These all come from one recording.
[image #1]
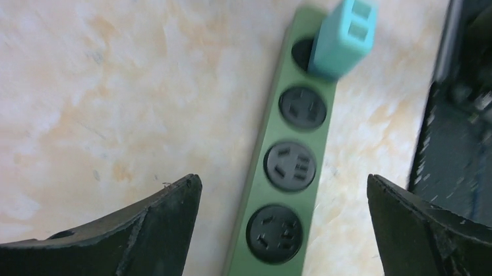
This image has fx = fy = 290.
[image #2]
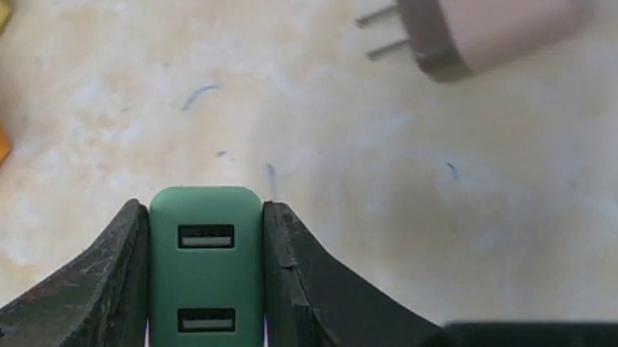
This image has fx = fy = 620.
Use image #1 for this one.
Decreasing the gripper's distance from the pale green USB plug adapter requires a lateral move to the right.
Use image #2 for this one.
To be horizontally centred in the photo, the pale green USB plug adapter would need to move right.
